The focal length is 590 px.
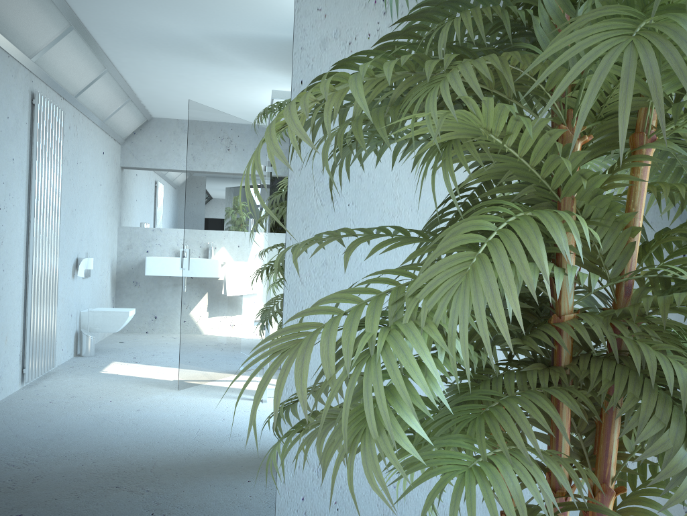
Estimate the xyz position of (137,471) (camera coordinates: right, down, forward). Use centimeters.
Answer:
(-63, 65, 182)

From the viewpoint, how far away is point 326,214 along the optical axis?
1.89m

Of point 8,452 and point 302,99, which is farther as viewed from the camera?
point 8,452

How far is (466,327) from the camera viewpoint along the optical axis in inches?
24.6

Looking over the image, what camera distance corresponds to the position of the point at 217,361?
1.86 m

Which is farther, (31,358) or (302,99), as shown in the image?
(31,358)

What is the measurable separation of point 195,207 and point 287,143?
1.15ft

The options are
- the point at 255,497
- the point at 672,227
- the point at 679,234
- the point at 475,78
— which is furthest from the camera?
the point at 672,227

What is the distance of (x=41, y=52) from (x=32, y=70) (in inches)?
2.4

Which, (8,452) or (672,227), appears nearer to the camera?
(8,452)

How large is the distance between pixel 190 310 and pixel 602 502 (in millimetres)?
1321

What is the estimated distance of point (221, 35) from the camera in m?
1.85

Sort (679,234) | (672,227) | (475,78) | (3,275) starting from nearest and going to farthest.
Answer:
(475,78)
(679,234)
(3,275)
(672,227)

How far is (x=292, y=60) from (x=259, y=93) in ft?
0.48

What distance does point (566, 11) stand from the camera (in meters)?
0.80

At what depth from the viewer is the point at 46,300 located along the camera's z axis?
70.0 inches

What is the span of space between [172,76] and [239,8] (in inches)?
11.8

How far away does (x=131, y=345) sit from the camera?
1.82 metres

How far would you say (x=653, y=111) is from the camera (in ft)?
2.69

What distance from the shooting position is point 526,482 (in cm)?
62

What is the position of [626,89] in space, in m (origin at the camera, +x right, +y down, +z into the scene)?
(0.23, -0.13, 0.47)

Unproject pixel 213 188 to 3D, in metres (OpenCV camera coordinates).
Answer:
(-0.40, -0.22, 1.85)

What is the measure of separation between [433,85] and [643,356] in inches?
17.1
